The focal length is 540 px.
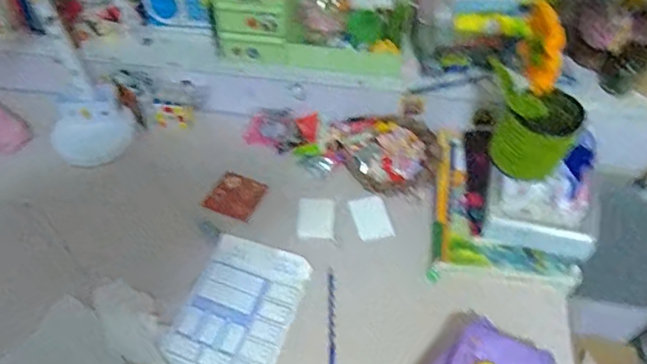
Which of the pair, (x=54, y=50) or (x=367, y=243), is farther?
(x=54, y=50)

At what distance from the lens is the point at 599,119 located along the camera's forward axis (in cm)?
84.0

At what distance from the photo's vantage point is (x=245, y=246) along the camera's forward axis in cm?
76.2

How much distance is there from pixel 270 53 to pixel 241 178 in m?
0.201

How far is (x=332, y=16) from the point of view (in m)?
0.827

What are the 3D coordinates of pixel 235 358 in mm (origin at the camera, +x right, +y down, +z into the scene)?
(-114, 227, 671)

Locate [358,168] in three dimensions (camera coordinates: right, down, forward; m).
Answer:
(0.053, -0.020, 0.850)

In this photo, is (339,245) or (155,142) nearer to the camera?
(339,245)

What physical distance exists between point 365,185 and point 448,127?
175 mm

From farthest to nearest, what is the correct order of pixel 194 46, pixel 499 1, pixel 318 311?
pixel 194 46, pixel 499 1, pixel 318 311

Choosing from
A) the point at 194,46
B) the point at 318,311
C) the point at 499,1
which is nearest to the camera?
the point at 318,311

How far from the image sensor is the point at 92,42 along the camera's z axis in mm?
866

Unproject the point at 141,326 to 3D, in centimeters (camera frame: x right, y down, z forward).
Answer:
(-23.6, 18.7, 67.0)

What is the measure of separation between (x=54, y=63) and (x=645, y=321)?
4.529 feet

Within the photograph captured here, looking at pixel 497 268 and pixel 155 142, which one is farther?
pixel 155 142

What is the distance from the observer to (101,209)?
2.907 feet

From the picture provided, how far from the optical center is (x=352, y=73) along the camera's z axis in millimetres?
838

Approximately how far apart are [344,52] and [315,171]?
18.7cm

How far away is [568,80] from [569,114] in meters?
0.151

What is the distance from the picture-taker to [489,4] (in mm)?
787

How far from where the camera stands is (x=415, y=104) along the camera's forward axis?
86.8 cm

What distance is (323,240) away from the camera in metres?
0.790

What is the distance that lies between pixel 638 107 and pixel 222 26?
2.026ft
